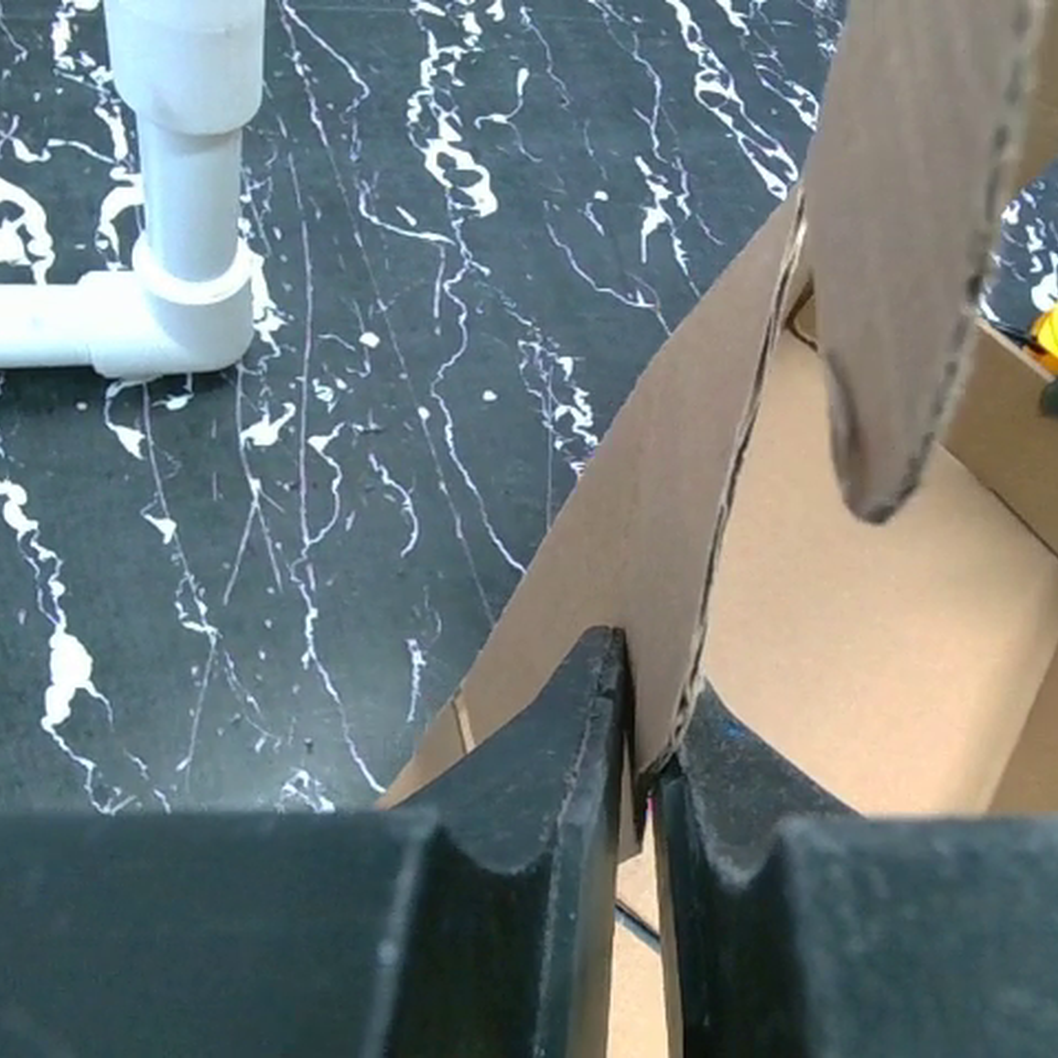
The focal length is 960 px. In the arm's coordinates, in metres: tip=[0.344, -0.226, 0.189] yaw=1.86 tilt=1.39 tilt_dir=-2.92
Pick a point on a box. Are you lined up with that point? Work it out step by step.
Box: at (862, 545)
Going straight down, the gripper lands at: (444, 850)
Gap right in the image: about 0.157 m
Gap up in the image: about 0.131 m
Image right, in the arm's axes = (cos(yaw), sin(yaw)) = (cos(1.86), sin(1.86)) = (-0.285, 0.958)
Image up, in the arm's axes = (-sin(yaw), cos(yaw)) = (-0.958, -0.285)
Move = gap right * image right + gap up * image up = 0.157 * (-0.285, 0.958) + 0.131 * (-0.958, -0.285) = (-0.170, 0.113) m
Goal = tip + move = (0.344, -0.226) + (-0.170, 0.113) = (0.174, -0.113) m
Distance to move = sqrt((-0.170)^2 + 0.113^2) = 0.204 m
Lined up (within 0.02 m)? 0.204 >= 0.02, so no
